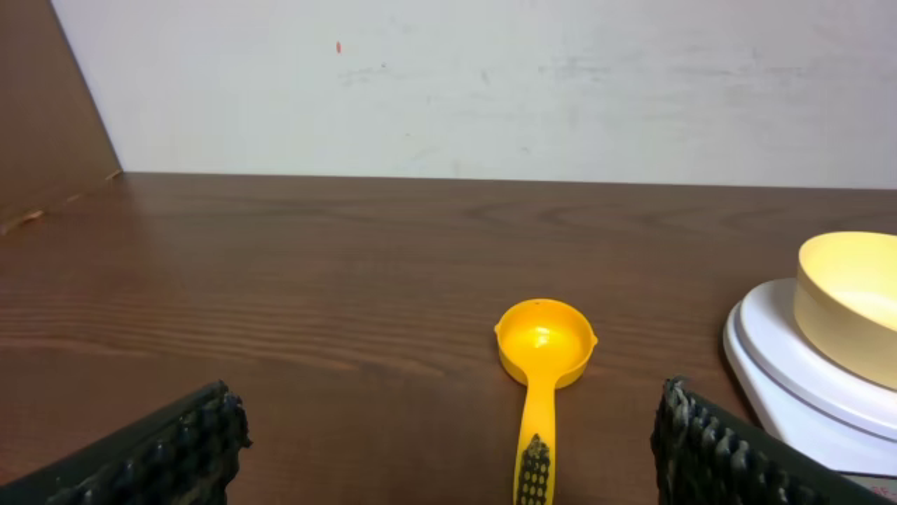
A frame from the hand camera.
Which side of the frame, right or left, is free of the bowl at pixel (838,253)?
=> left
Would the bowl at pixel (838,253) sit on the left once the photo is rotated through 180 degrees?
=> yes
